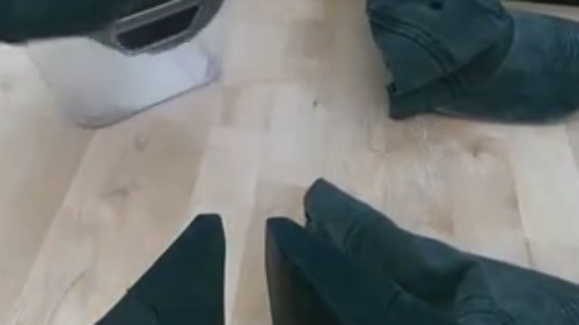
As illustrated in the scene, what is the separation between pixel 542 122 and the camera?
0.531 m

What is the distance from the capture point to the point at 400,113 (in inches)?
20.08

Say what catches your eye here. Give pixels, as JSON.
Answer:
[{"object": "clear container", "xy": [130, 69]}]

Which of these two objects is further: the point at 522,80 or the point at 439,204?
the point at 522,80

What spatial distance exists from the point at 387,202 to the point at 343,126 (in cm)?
8.1

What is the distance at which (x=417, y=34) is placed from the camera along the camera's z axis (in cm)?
48.1

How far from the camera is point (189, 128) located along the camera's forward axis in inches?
19.37

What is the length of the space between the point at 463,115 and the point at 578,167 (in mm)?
90

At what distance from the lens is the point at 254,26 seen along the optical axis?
59.1 cm

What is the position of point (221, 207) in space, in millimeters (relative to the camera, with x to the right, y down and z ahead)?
(-52, 33, 441)

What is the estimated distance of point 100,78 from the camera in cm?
52.0

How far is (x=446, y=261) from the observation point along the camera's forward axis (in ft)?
1.187

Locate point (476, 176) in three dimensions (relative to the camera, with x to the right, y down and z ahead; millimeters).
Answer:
(137, 10, 485)

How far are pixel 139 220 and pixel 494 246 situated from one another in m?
0.246

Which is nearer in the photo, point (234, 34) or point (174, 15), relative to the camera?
point (174, 15)

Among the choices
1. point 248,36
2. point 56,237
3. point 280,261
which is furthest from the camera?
point 248,36

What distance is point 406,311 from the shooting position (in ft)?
0.241

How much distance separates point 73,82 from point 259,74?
170 millimetres
